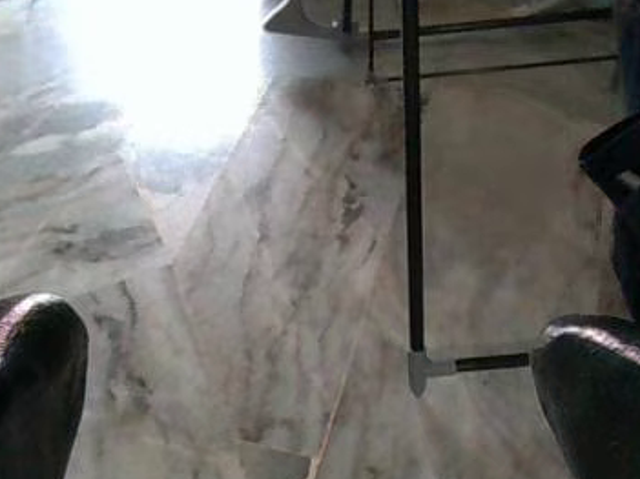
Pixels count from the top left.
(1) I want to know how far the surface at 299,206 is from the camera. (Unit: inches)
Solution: 47.9 inches
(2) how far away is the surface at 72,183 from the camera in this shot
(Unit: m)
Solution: 1.278 metres
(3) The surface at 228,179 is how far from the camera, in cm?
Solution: 127.2 centimetres
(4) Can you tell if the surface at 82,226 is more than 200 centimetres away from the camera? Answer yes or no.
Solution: no
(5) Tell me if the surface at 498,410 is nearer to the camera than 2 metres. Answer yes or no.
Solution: yes
